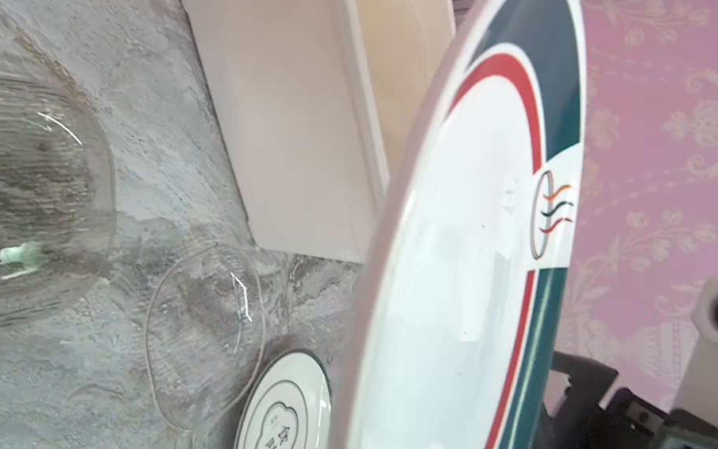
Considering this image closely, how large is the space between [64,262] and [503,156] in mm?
327

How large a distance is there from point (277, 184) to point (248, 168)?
0.036 meters

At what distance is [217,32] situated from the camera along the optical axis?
452 millimetres

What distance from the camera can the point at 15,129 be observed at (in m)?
0.340

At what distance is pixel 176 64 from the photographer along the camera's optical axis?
46.0 centimetres

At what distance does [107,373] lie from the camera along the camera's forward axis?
41.0 cm

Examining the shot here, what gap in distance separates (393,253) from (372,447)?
3.01 inches

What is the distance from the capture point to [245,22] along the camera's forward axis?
432 millimetres

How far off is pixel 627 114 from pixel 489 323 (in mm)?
650

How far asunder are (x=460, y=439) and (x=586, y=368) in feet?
0.536

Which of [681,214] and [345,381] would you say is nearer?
[345,381]

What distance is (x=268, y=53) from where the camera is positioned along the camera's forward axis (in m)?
0.433

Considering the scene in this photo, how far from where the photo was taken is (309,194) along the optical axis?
48.1 centimetres

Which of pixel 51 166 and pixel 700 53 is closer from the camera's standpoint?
pixel 51 166

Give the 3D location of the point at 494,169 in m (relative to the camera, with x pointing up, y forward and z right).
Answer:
(0.018, 0.178, 0.044)

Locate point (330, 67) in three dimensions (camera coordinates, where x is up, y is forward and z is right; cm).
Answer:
(11.4, 40.6, -2.3)

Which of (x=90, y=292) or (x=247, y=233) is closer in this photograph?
(x=90, y=292)

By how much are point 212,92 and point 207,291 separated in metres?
0.174

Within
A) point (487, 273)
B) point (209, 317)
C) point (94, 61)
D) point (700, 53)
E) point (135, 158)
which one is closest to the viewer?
point (487, 273)

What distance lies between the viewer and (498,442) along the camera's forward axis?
21.2 cm

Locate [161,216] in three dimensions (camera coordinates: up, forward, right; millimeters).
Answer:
(8, 452, -170)

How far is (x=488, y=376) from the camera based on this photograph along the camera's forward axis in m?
0.205

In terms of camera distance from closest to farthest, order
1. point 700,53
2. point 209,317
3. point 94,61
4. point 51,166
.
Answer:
point 51,166, point 94,61, point 209,317, point 700,53
